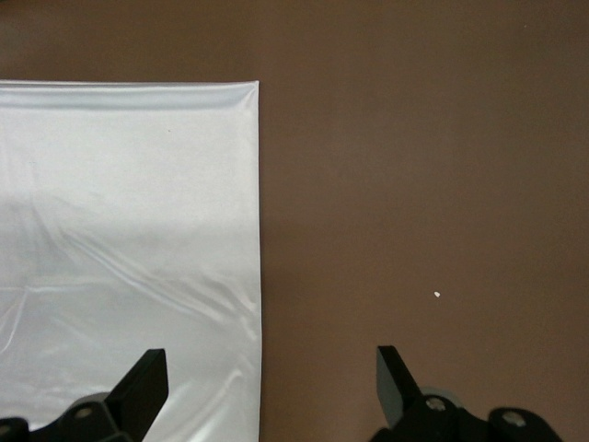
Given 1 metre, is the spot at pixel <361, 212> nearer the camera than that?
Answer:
yes
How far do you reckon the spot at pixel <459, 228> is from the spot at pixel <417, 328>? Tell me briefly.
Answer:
approx 0.17 metres
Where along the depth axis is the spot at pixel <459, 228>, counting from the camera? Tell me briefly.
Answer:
Looks like 0.55 metres.
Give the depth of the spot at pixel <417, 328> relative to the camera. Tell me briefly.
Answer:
0.57 metres from the camera.
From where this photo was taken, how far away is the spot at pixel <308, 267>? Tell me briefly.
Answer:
Close to 0.57 metres.
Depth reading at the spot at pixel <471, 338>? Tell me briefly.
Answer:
About 0.57 metres from the camera.
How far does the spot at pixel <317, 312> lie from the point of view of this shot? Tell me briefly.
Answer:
0.58 metres, roughly.
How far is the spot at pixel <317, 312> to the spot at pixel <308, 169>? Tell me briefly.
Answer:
Roughly 0.23 metres in a straight line.
